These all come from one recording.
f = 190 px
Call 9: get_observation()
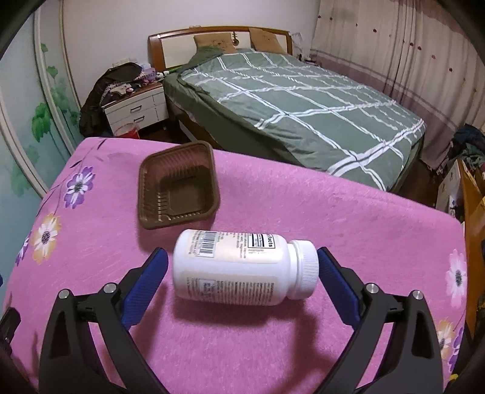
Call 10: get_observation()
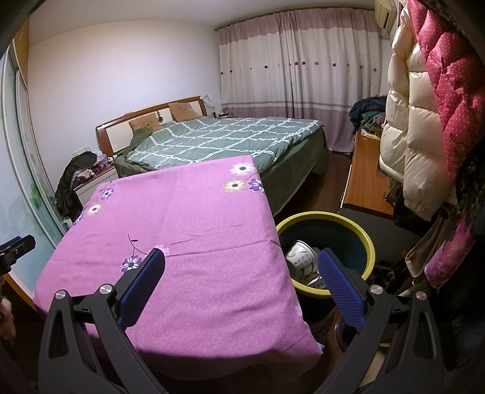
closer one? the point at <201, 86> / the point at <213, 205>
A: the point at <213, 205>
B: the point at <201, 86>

A

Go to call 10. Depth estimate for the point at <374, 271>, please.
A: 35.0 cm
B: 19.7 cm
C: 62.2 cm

C

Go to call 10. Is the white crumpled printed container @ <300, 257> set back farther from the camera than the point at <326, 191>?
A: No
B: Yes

A

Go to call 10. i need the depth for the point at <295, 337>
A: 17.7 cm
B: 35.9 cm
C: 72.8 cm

A

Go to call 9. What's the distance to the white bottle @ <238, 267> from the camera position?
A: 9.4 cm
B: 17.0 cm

A

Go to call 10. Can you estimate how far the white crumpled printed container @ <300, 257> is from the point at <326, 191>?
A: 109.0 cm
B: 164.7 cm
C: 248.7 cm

B

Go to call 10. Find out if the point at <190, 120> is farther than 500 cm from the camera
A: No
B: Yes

A

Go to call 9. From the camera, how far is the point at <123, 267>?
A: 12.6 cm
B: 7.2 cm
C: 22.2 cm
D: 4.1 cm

A

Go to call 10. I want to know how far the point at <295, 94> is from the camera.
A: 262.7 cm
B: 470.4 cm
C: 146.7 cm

A

